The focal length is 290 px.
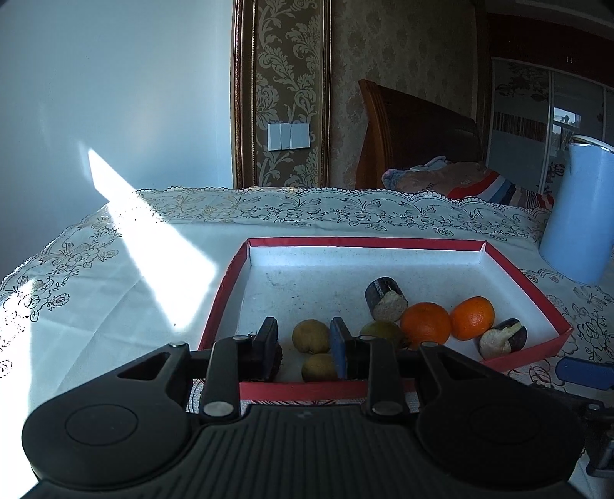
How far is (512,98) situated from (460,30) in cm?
145.8

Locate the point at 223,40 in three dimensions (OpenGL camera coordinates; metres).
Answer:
(-0.241, 0.614, -0.657)

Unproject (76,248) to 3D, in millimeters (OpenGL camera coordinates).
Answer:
(-377, 4, -360)

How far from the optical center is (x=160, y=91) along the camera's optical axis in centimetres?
64.0

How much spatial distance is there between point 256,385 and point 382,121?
122.0cm

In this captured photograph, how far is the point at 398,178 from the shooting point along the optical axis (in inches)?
45.59

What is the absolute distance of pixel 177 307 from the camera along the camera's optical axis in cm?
25.9

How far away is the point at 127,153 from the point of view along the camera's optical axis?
659mm

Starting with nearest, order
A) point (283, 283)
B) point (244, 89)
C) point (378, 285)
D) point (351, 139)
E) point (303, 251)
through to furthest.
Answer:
1. point (378, 285)
2. point (283, 283)
3. point (303, 251)
4. point (244, 89)
5. point (351, 139)

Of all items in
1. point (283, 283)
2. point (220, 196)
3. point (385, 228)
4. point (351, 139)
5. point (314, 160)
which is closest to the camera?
point (283, 283)

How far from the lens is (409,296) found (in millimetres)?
285

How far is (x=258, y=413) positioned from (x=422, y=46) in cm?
196.3

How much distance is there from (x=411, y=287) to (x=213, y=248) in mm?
254

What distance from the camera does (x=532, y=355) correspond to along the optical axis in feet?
0.563

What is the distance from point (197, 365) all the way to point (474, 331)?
0.698 feet

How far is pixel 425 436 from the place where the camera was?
47 millimetres

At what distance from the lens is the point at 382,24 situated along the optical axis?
1.073 metres

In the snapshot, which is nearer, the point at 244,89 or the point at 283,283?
the point at 283,283

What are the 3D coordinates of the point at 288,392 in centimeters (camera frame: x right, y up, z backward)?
(-1.1, -8.6, -15.9)

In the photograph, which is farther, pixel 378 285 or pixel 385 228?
pixel 385 228

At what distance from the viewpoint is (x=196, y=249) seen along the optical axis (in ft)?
1.216

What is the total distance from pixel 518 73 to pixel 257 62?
3.482 meters
